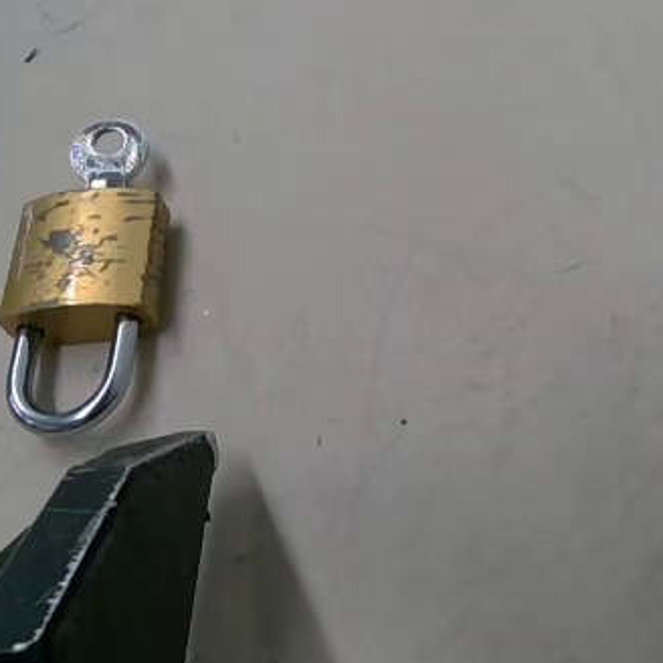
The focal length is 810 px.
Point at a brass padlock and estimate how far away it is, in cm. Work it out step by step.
Position in the image: (81, 286)
Edge pixels: (13, 261), (159, 293)
Apparent span = √((159 - 13)² + (293 - 261)²) = 149 px
Real span ≈ 2.4 cm
Distance from the camera = focal length · real span / apparent span = 810 · 2.4 / 149 = 13.0 cm
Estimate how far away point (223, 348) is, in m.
0.127
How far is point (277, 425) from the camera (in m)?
0.119
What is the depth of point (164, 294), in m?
0.132
